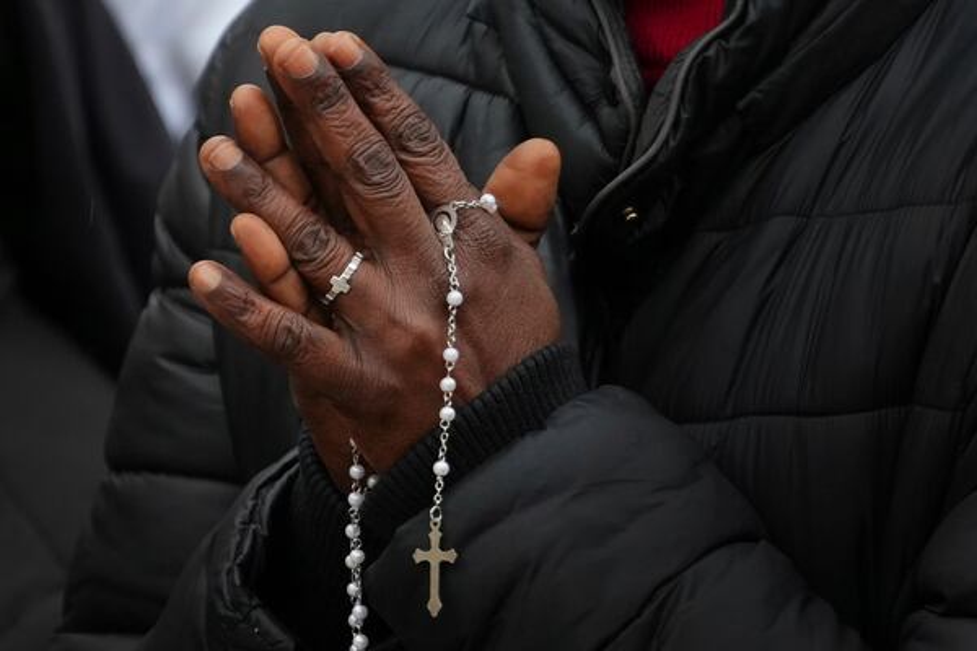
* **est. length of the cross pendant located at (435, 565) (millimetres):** 41
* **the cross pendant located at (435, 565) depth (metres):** 1.083
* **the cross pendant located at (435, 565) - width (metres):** 0.017
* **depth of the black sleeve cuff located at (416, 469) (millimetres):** 1096
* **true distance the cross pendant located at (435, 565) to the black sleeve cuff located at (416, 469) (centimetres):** 4.4
